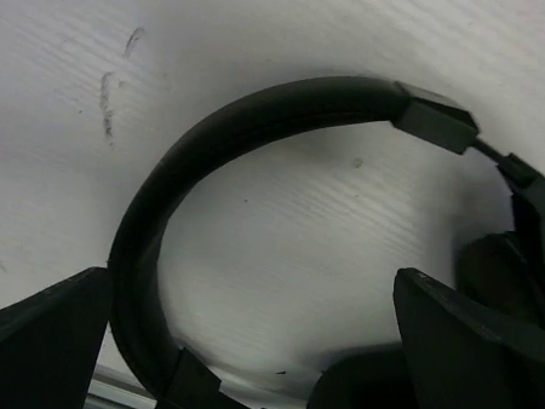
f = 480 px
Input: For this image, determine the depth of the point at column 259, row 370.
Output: ~9.2 in
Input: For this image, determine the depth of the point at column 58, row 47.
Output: ~6.6 in
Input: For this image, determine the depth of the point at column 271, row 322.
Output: ~8.7 in
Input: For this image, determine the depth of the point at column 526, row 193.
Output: ~6.2 in
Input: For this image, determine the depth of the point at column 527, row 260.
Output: ~6.3 in
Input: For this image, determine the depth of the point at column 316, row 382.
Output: ~8.5 in
